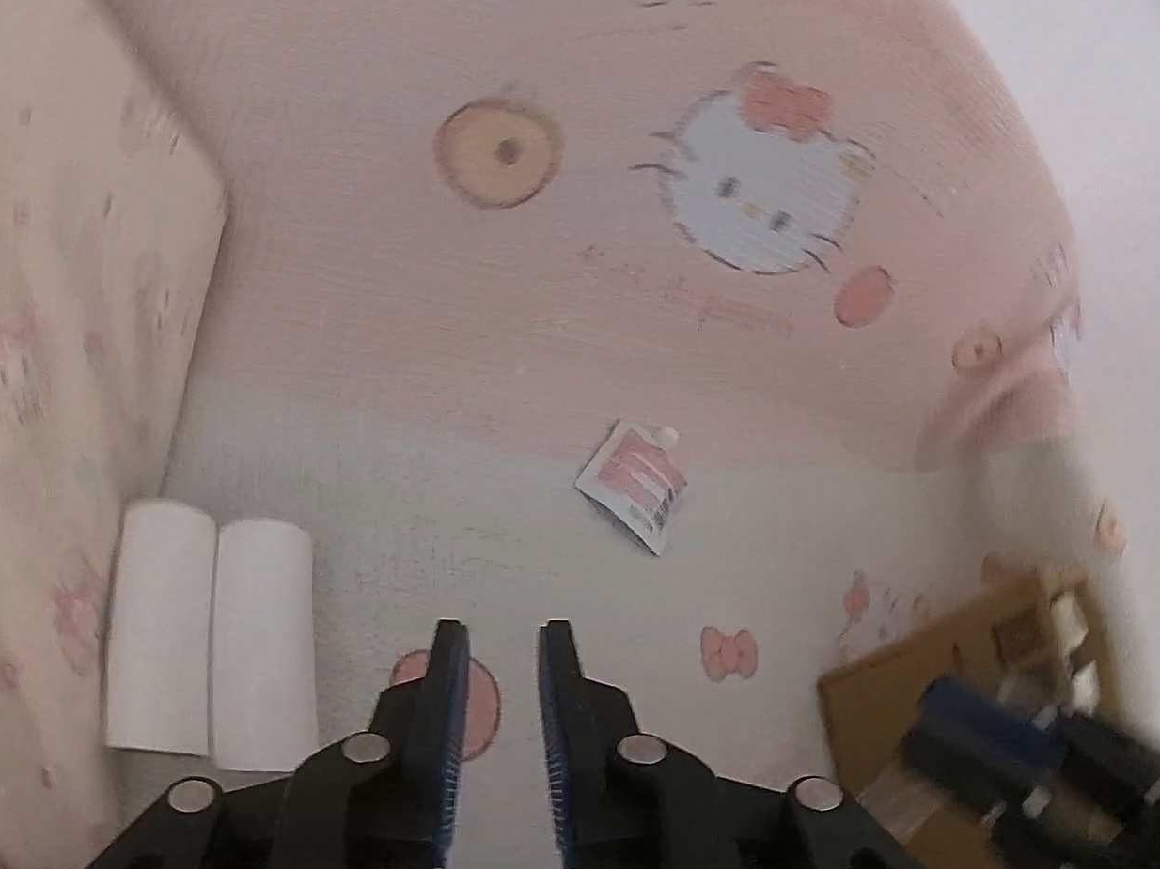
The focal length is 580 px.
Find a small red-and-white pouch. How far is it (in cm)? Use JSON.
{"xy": [634, 487], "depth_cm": 37.7}
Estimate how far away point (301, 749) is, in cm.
19.0
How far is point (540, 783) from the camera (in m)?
0.258
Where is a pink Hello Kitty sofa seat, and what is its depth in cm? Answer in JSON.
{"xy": [430, 515], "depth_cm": 30.6}
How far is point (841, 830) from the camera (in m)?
0.059
